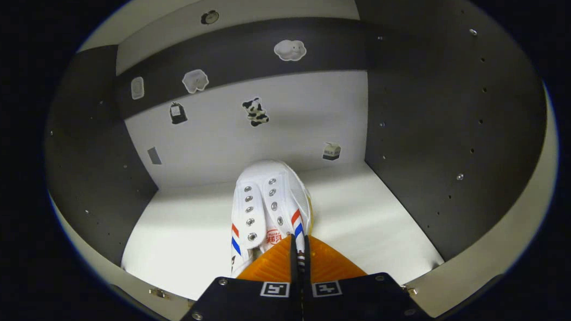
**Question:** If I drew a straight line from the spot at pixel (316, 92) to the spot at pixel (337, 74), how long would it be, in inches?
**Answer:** 2.1

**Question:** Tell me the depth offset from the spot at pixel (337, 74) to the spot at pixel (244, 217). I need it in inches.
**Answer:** -3.1

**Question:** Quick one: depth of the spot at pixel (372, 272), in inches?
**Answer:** 5.7

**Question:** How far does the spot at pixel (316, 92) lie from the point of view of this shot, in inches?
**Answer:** 10.5

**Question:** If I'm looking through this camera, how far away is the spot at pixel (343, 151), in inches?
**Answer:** 13.4

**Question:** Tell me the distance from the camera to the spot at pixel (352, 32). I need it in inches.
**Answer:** 7.9

